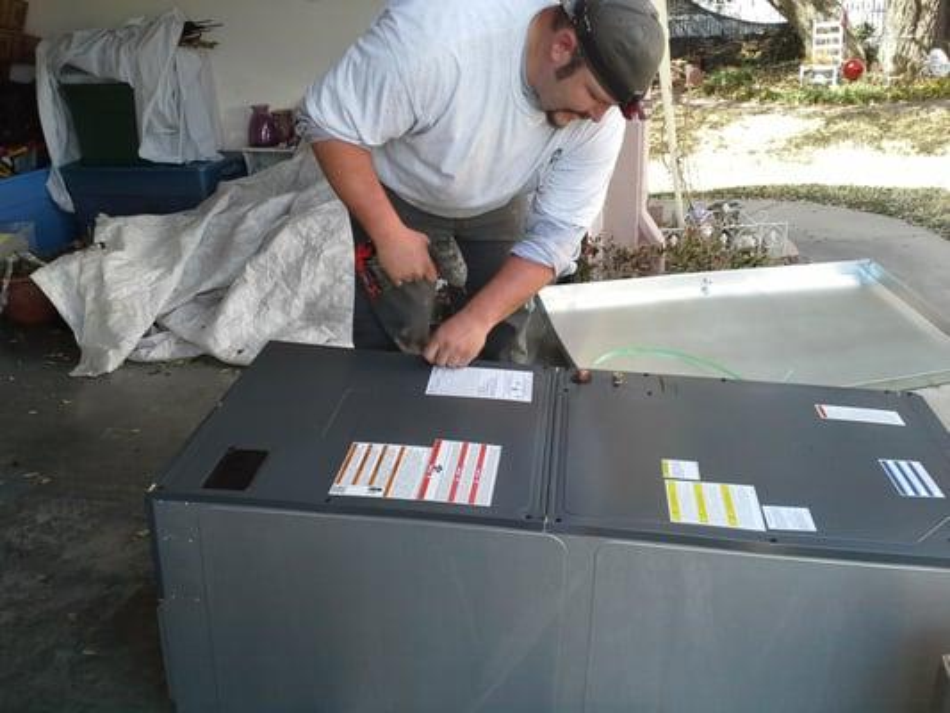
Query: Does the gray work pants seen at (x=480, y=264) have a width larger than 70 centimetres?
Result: no
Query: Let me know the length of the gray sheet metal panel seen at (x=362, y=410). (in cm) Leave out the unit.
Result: 62
